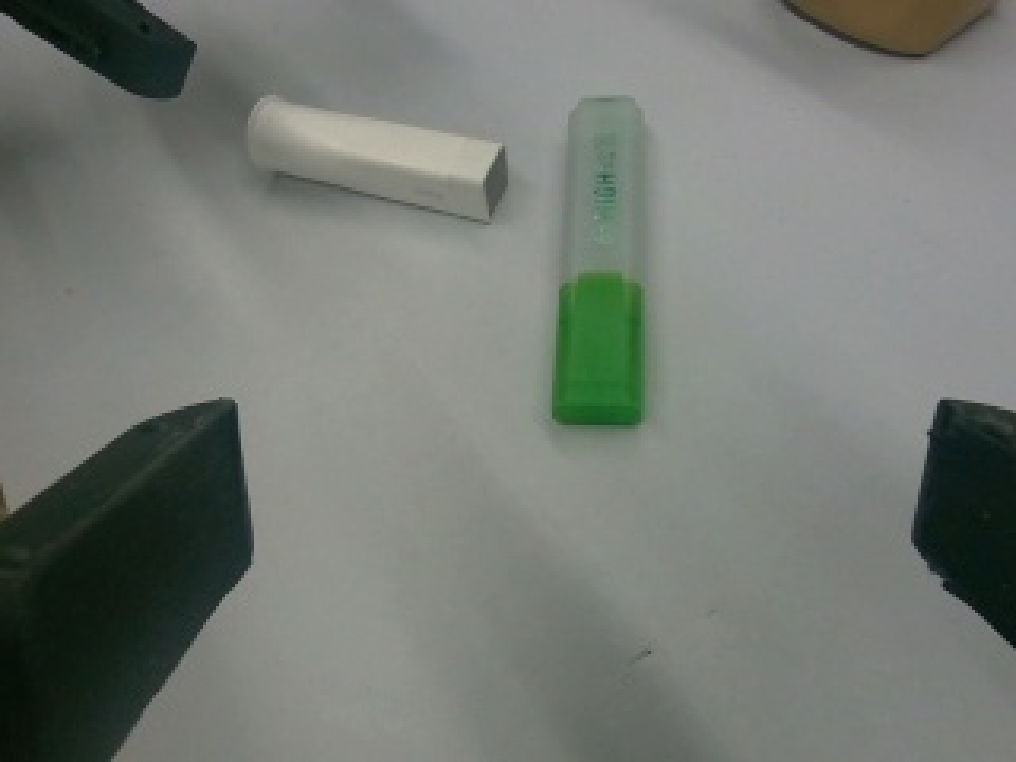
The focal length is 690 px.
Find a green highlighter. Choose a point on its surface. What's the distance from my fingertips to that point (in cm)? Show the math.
Where the fingertips would meet: at (574, 420), depth ~ 11.2 cm
Green highlighter: at (598, 363), depth ~ 18.3 cm
Forward = object depth - fingertip depth = 18.3 - 11.2 = 7.1 cm
Right of the fingertips ~ 1.2 cm
Down from the fingertips ~ -1.1 cm
Total distance = sqrt(forward**2 + right**2 + down**2) = sqrt(7.1**2 + 1.2**2 + (-1.1)**2) = 7.3 cm
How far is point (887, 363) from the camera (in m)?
0.186
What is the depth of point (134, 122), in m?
0.284
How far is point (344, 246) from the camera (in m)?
0.233
